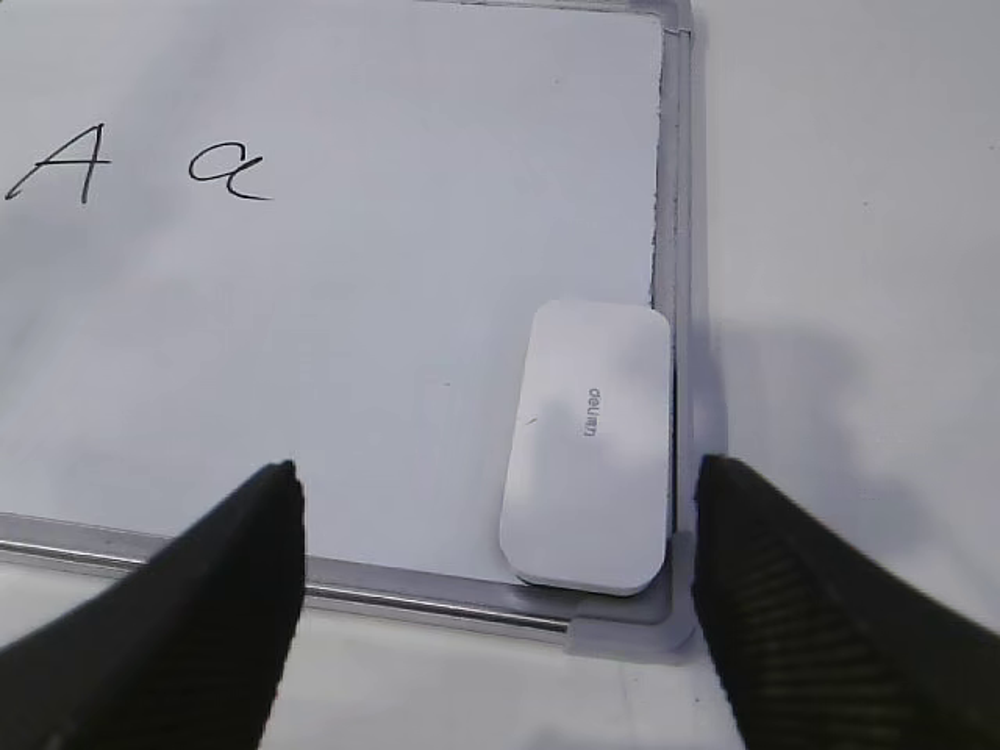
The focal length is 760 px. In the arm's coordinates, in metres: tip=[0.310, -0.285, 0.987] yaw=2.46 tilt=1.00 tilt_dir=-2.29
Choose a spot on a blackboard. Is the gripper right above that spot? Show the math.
Blackboard: pixel (389, 314)
Where the gripper would land: (457, 704)
Gap right in the picture: about -0.037 m
Gap up in the picture: about 0.180 m
Picture right, in the arm's axes = (cos(yaw), sin(yaw)) = (cos(2.46), sin(2.46)) = (-0.777, 0.630)
Picture up, in the arm's axes = (-sin(yaw), cos(yaw)) = (-0.630, -0.777)
Move = gap right * picture right + gap up * picture up = -0.037 * (-0.777, 0.630) + 0.180 * (-0.630, -0.777) = (-0.085, -0.163) m
Target = tip + move = (0.310, -0.285) + (-0.085, -0.163) = (0.225, -0.448) m
Length of the move = sqrt((-0.085)^2 + (-0.163)^2) = 0.184 m
Lined up (within 0.02 m)? 0.184 >= 0.02, so no
